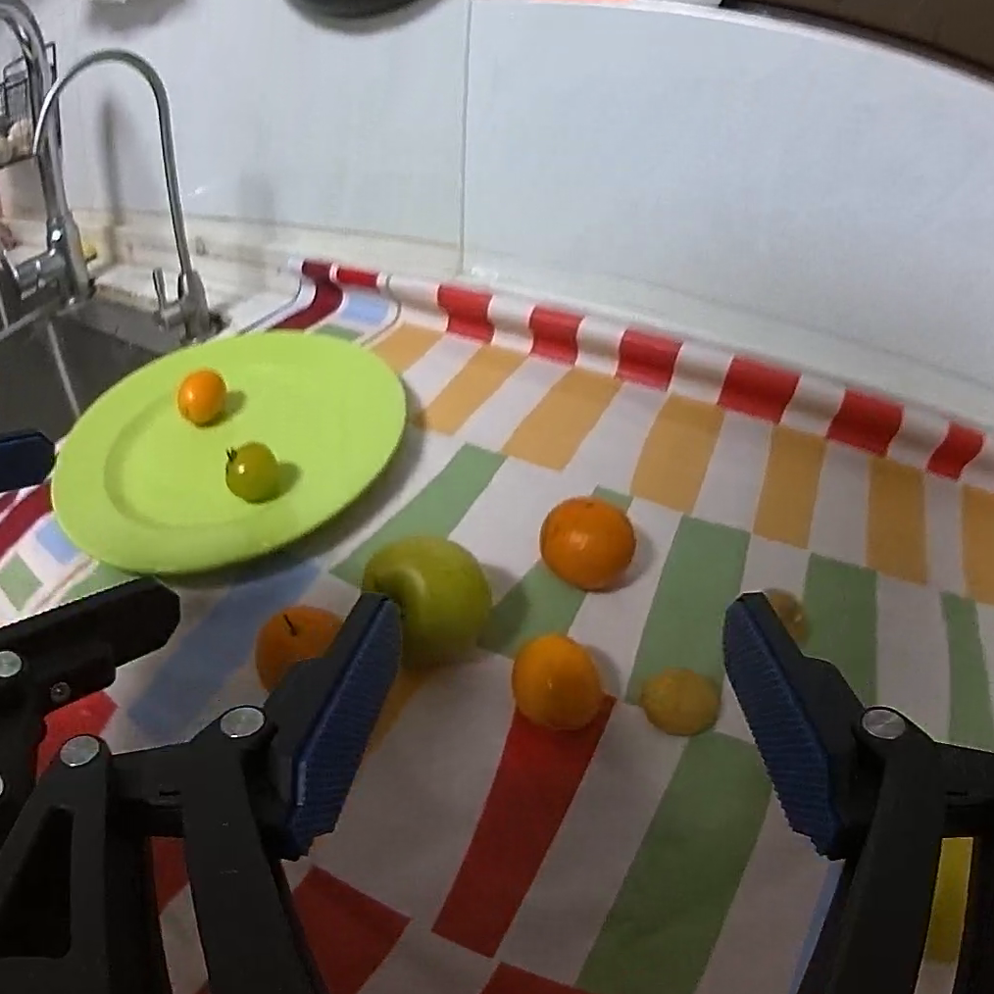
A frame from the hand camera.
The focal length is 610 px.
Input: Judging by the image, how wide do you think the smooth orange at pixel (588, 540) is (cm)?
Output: 4.0 centimetres
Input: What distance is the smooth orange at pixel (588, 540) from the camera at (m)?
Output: 0.245 metres
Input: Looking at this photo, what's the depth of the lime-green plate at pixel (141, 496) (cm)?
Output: 27.0 centimetres
